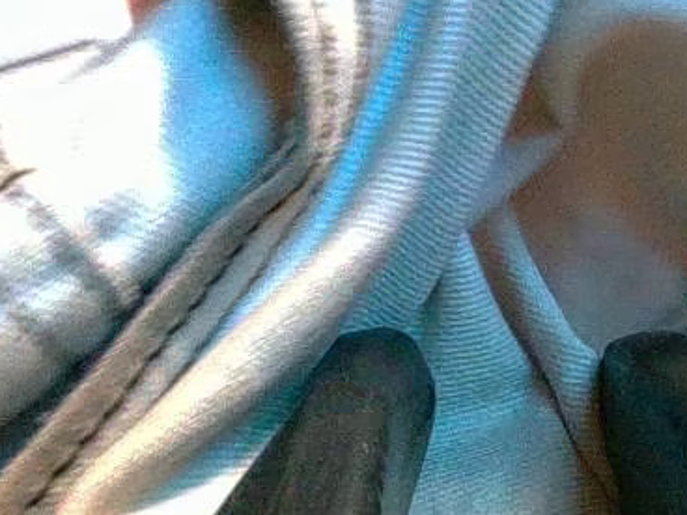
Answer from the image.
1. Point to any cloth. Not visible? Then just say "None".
(404,125)
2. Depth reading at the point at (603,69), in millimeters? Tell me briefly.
80 millimeters, roughly.
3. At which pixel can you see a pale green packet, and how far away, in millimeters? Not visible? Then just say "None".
None
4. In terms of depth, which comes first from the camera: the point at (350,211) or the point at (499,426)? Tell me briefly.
the point at (350,211)
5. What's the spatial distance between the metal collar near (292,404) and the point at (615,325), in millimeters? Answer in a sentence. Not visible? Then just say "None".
None
